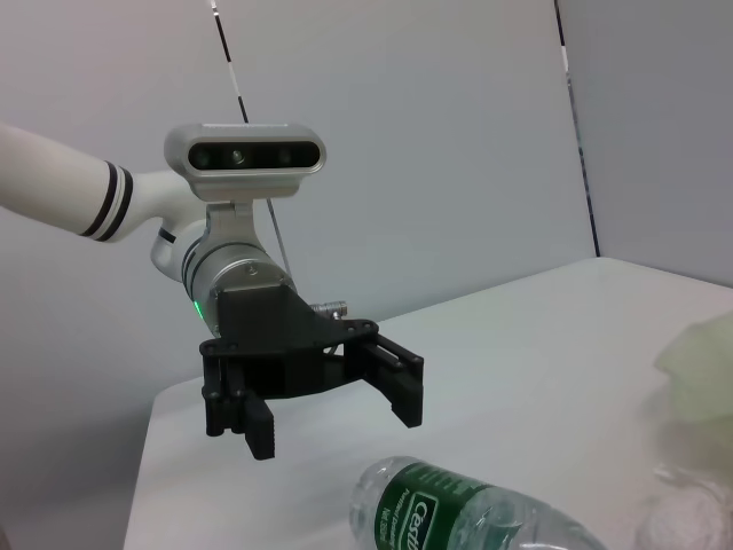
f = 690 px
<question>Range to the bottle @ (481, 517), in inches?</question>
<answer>Along the camera's viewing axis, the bottle @ (481, 517) is 13.1in out.</answer>
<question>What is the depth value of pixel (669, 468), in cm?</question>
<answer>The distance from the camera to pixel (669, 468) is 43.6cm.</answer>
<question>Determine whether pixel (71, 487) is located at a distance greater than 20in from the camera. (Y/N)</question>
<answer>Y</answer>
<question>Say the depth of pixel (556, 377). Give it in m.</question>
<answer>The distance between the lens and pixel (556, 377) is 0.603m.</answer>
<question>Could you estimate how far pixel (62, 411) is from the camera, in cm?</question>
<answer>From the viewpoint of this photo, pixel (62, 411) is 82.9cm away.</answer>
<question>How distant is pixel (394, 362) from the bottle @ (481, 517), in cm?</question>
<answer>The real-world distance between the bottle @ (481, 517) and pixel (394, 362) is approximately 8.4cm.</answer>
